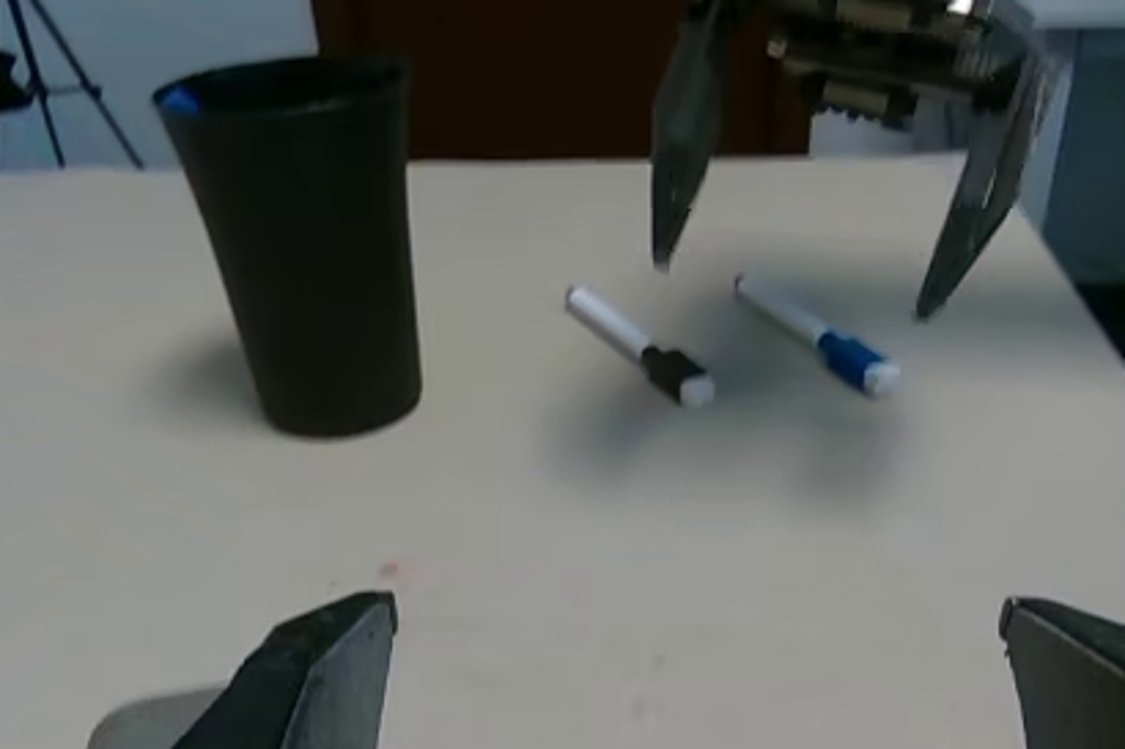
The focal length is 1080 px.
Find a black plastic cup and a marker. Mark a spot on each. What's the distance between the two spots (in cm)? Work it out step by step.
Black plastic cup: pixel (294, 144), depth ≈ 31.4 cm
Marker: pixel (679, 377), depth ≈ 38.8 cm
Gap across the image ≈ 13.2 cm
Depth gap = 38.8 - 31.4 = 7.4 cm
Total distance = √(gap across the image² + depth gap²) = √(13.2² + 7.4²) = 15.1 cm
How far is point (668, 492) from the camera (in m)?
0.34
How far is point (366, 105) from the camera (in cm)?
32.0
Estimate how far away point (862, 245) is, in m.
0.51
